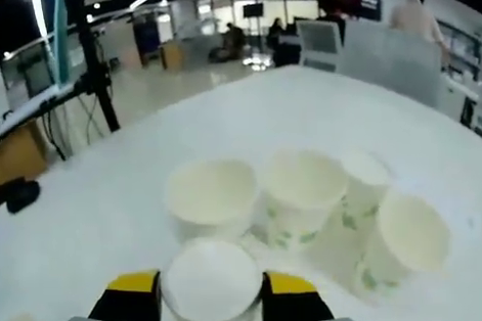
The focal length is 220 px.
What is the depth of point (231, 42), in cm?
451.1
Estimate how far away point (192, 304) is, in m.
0.084
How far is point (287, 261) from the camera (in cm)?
19.0
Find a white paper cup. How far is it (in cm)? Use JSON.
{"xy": [211, 194], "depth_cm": 16.1}
